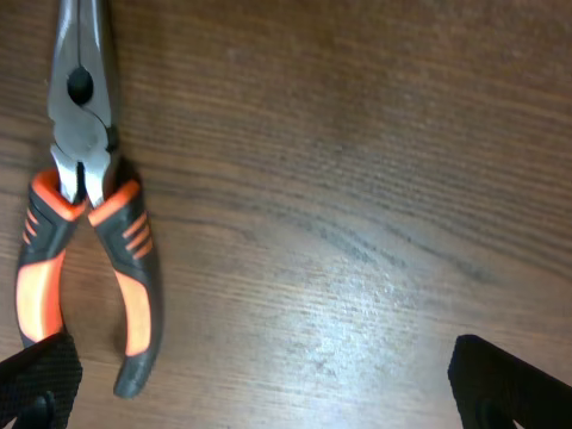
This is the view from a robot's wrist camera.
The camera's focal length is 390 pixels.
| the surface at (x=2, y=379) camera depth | 66 mm. |
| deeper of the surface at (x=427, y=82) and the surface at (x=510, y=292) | The surface at (x=510, y=292). |
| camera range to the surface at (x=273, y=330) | 164 mm. |
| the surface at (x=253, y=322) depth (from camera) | 162 mm. |
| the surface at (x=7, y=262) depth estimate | 144 mm. |
